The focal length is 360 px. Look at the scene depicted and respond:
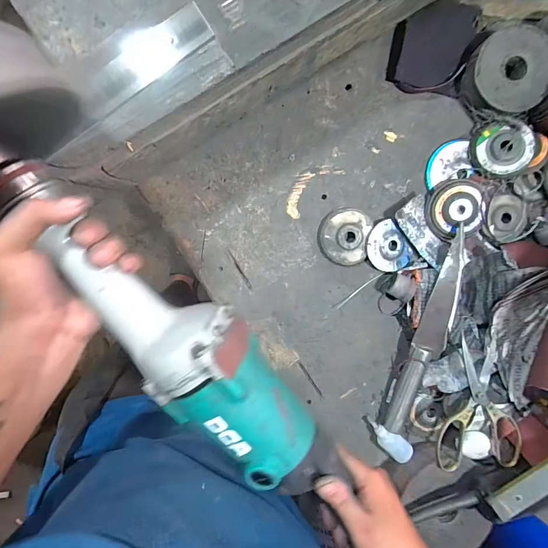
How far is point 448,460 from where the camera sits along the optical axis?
21.23 inches

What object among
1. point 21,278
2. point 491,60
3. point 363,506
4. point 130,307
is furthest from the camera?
point 491,60

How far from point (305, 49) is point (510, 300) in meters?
0.402

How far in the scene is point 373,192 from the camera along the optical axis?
1.699 feet

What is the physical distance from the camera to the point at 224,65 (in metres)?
0.346

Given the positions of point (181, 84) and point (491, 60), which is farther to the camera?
point (491, 60)

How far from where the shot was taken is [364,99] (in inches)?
19.52

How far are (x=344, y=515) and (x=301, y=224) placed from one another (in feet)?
1.149

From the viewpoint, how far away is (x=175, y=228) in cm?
51.0

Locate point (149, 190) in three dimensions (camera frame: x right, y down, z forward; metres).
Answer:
(-0.174, -0.117, 0.498)

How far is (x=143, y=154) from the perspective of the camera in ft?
1.231

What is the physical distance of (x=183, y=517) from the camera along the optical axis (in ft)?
0.852

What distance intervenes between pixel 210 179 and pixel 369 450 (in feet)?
1.608

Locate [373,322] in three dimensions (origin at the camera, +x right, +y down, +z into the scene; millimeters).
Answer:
(152, 73, 541)

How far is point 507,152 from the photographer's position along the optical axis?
0.486 metres

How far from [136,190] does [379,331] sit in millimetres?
412

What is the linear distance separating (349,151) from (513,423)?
457 millimetres

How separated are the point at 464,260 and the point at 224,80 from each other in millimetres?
397

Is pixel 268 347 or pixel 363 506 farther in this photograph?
pixel 268 347

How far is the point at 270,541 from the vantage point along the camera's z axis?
0.257 meters

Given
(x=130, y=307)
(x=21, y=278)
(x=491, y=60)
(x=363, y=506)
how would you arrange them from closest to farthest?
(x=21, y=278) < (x=130, y=307) < (x=363, y=506) < (x=491, y=60)

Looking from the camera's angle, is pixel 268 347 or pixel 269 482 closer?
pixel 269 482

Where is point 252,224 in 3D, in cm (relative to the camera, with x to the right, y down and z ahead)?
(-3.2, -7.1, 51.5)
